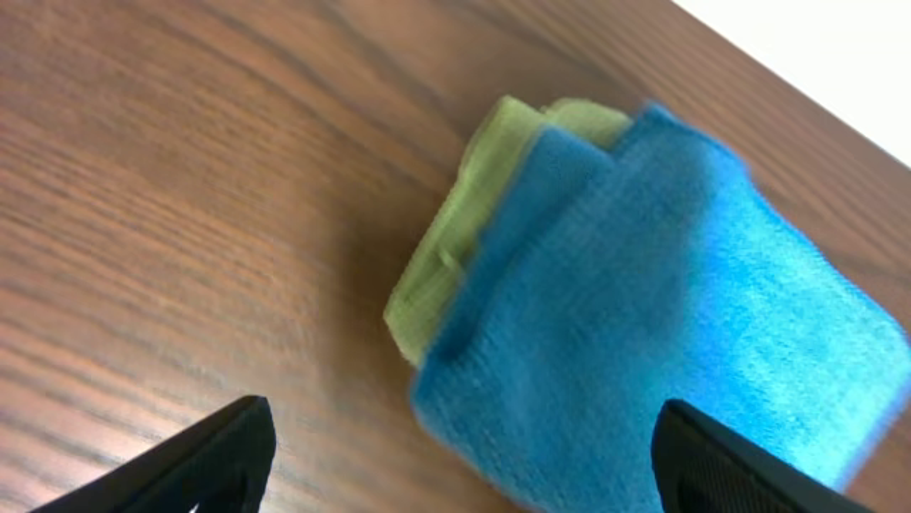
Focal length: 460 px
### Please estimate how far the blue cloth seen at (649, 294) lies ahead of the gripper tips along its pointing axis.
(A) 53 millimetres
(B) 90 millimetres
(A) 53 millimetres

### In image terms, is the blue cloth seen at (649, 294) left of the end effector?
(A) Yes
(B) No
(B) No

